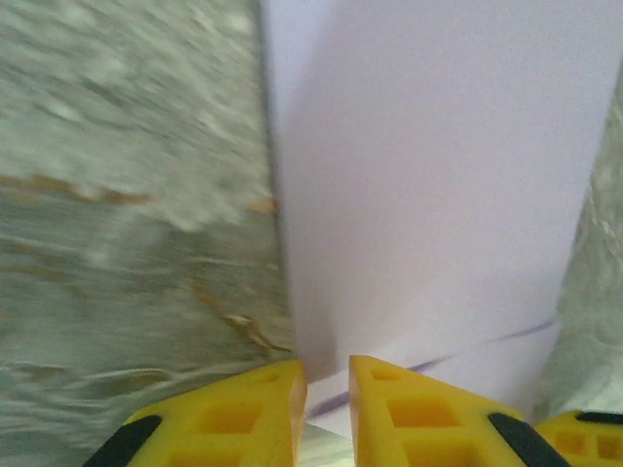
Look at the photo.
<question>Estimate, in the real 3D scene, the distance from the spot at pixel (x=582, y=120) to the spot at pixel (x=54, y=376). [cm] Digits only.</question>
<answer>15.3</answer>
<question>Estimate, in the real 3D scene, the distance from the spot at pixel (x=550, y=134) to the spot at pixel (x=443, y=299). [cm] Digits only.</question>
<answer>6.0</answer>
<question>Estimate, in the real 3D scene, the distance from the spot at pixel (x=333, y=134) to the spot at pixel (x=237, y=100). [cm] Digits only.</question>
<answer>2.1</answer>
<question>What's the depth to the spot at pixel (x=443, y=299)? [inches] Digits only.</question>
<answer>4.4</answer>
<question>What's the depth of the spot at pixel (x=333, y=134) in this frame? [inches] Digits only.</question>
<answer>3.1</answer>
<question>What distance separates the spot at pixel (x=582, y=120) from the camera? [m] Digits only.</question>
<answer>0.120</answer>
